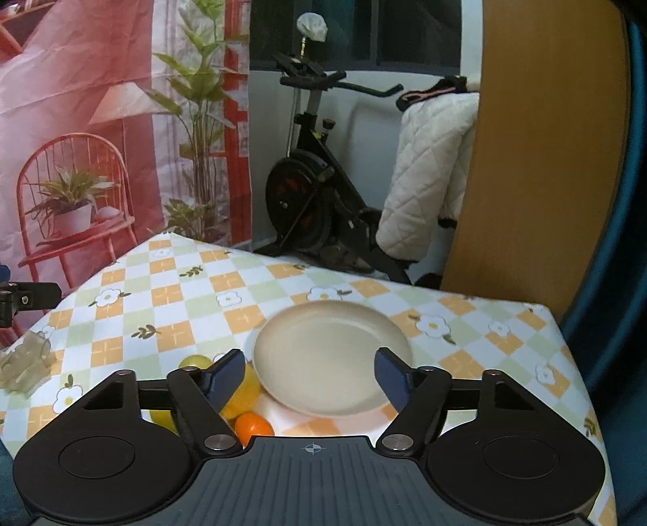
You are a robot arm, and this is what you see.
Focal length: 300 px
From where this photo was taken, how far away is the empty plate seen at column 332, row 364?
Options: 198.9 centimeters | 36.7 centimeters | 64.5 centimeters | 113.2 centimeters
36.7 centimeters
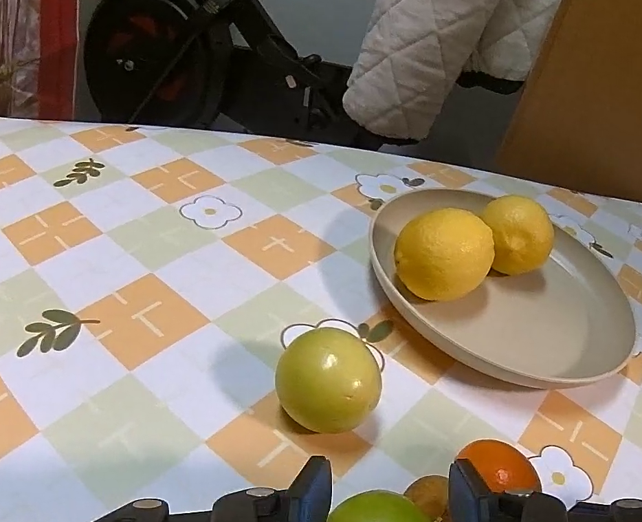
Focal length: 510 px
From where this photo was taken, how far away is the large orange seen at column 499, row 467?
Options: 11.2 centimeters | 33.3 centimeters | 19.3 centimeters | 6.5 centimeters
19.3 centimeters
